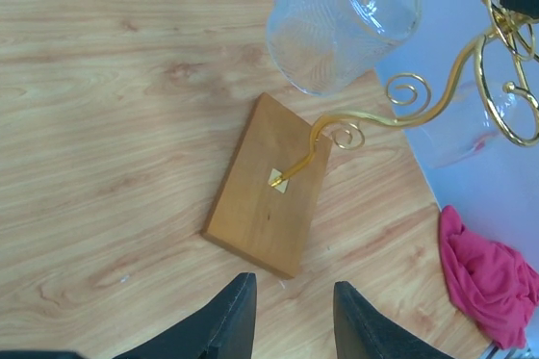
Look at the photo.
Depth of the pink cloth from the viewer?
around 665 mm
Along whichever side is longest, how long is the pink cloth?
around 215 mm
